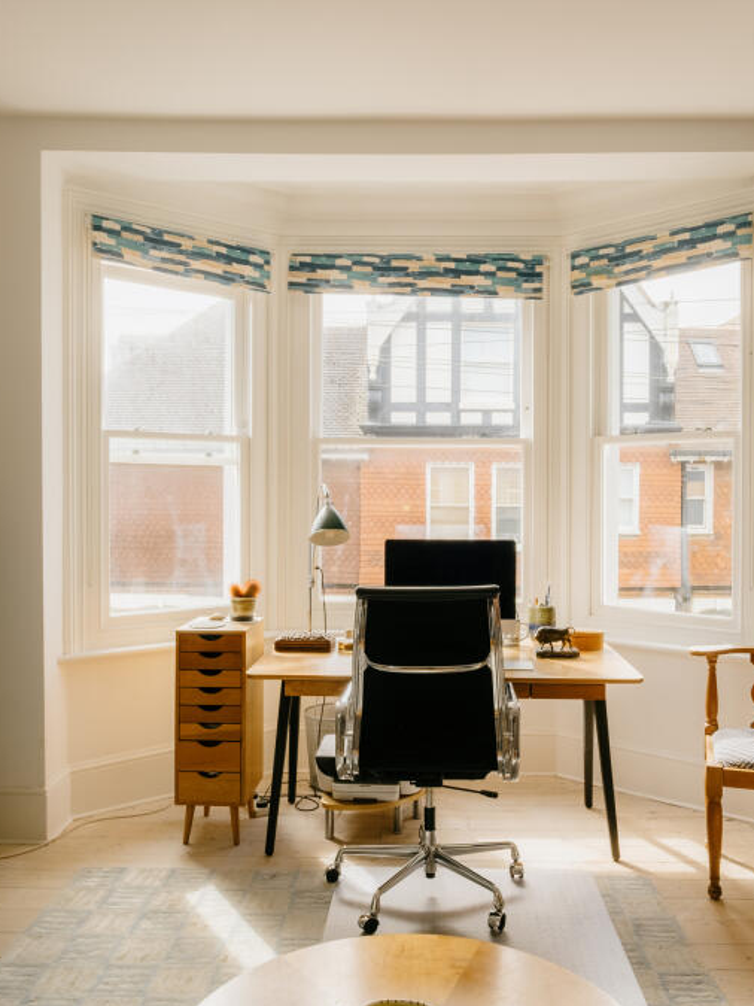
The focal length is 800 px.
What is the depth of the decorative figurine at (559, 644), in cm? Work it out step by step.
Endpoints: (535, 651), (579, 651)
True span ≈ 18.7 cm
Apparent span = 579 - 535 = 44 px
Distance from the camera = focal length · true span / apparent span = 800 · 18.7 / 44 = 340.0 cm
